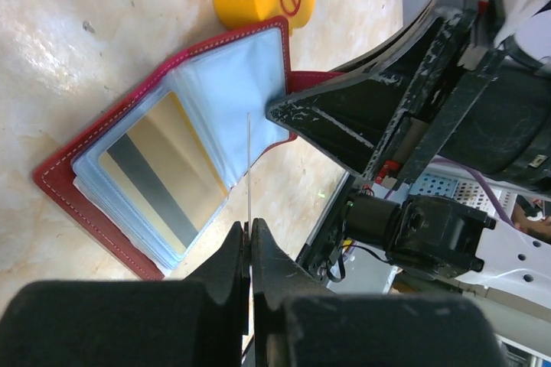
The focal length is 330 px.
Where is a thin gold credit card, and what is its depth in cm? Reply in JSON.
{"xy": [155, 162], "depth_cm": 17.6}
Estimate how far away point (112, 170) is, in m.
0.157
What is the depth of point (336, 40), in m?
0.317
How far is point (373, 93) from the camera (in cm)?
18.2
